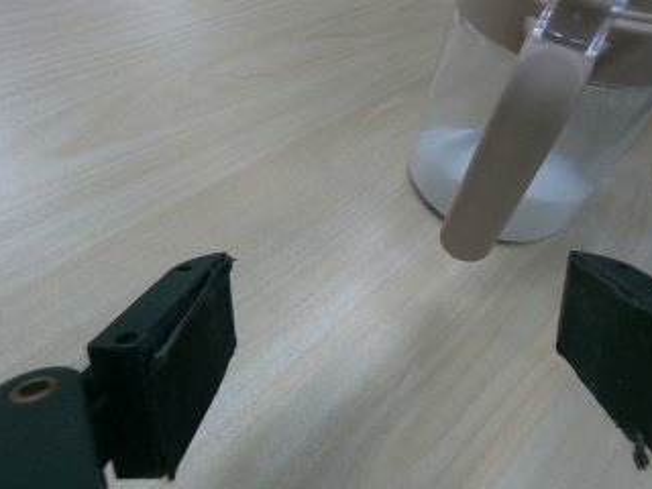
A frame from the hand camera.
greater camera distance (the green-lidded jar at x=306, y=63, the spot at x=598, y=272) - not found
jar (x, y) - x=591, y=143
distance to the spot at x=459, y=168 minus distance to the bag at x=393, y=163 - not found
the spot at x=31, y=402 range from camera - 6.3 centimetres
